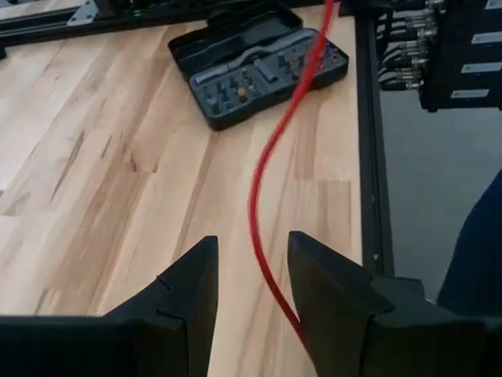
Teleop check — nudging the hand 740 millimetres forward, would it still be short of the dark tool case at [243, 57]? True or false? False
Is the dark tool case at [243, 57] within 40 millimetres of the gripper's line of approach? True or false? False
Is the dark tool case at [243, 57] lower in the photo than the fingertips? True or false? False
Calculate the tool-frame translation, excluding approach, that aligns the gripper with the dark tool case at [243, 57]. Right 15 millimetres; up 68 millimetres
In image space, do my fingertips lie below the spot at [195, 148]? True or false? True
